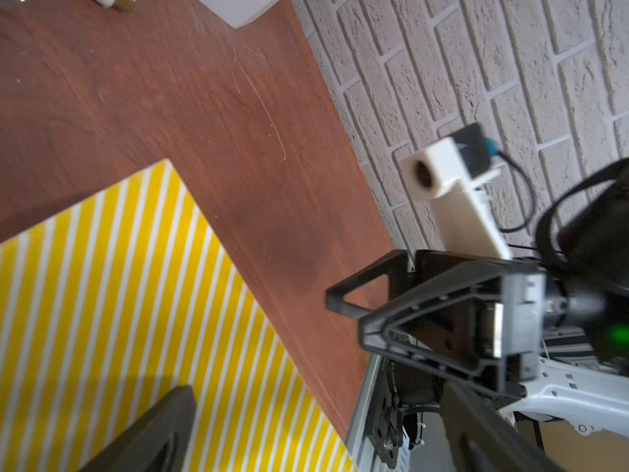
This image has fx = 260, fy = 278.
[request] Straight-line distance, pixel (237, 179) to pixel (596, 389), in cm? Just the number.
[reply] 46.3
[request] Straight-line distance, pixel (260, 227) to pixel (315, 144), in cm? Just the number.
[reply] 19.1
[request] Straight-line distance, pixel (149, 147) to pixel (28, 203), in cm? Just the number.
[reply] 7.6
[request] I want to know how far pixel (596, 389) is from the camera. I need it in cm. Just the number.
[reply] 29.9
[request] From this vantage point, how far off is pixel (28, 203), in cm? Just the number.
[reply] 13.4
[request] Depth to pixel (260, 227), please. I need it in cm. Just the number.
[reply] 25.7
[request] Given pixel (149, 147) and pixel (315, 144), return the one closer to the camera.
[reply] pixel (149, 147)
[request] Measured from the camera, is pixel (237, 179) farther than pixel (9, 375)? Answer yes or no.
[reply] yes
